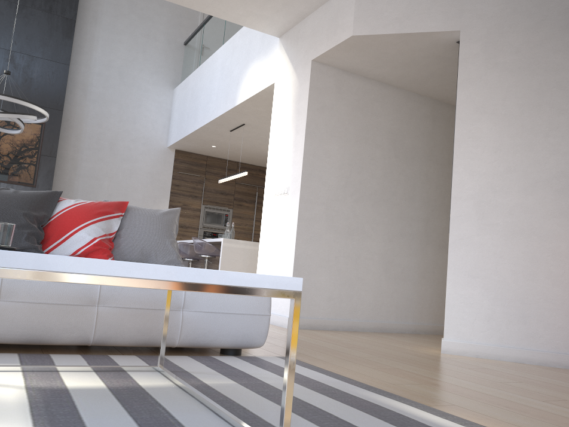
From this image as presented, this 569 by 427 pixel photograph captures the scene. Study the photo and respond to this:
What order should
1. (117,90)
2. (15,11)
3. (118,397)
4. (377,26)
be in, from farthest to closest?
1. (117,90)
2. (15,11)
3. (377,26)
4. (118,397)

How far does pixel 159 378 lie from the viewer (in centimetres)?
205

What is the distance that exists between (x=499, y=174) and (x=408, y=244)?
164cm

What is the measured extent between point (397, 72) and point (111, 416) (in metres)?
4.40

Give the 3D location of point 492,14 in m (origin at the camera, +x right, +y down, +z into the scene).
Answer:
(1.62, -1.55, 4.14)

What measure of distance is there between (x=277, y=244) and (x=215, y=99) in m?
3.01

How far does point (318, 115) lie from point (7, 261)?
13.8 feet

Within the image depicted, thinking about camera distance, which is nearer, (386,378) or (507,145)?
(386,378)

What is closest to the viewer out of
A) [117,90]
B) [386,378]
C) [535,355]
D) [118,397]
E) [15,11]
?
[118,397]

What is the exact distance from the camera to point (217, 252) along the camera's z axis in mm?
6470

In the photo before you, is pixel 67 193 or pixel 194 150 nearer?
pixel 67 193

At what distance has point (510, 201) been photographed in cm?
391

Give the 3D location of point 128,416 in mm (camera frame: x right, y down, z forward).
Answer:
(-443, 575, 1497)

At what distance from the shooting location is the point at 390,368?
9.66ft

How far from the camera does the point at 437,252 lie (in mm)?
5635

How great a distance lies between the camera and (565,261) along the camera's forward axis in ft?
12.3

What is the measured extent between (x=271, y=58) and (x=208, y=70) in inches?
85.8

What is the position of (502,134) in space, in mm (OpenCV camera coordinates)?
(1641, -595, 3994)

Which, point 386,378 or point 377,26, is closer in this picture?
point 386,378

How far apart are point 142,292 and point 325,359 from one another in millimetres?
1132

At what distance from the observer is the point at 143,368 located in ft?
7.09

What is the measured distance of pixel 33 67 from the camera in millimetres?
7975

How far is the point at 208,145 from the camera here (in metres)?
8.75
